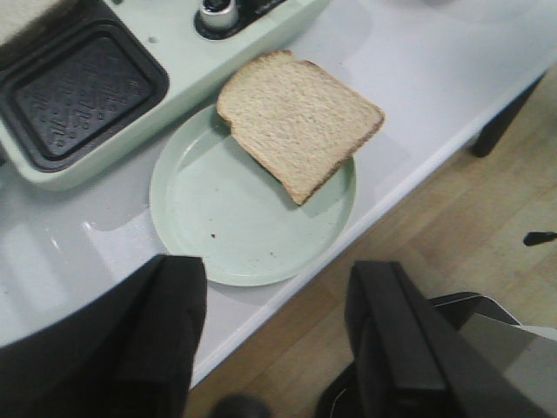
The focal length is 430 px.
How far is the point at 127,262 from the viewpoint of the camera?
0.385 m

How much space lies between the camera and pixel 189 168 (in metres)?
0.407

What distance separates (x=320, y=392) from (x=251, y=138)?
34.06 inches

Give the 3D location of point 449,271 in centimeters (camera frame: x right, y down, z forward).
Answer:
(44.6, 21.4, 112.4)

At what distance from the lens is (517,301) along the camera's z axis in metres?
1.079

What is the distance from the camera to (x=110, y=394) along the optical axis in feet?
0.250

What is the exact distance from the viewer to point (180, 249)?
37.4 cm

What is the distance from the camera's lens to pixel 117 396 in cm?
7.6

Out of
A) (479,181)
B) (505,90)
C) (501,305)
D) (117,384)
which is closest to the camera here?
(117,384)

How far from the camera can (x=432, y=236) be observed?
1162mm

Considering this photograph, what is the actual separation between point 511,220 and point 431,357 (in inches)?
48.38

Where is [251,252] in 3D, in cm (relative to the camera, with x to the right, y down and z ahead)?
(-2.4, 5.5, 37.2)

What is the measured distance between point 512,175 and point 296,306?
70.1 centimetres

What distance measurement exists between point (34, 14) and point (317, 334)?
36.84 inches

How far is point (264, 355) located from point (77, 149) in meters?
0.871

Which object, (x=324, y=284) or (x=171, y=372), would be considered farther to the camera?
(x=324, y=284)

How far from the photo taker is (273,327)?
111.5 cm

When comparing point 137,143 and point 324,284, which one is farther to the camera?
point 324,284

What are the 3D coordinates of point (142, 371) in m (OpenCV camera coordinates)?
(-0.024, 0.032, 0.076)

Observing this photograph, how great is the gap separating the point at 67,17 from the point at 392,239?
962mm

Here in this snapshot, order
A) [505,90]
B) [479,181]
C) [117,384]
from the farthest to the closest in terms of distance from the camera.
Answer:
1. [479,181]
2. [505,90]
3. [117,384]

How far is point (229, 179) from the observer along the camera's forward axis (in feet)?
1.315

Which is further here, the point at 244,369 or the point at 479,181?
the point at 479,181
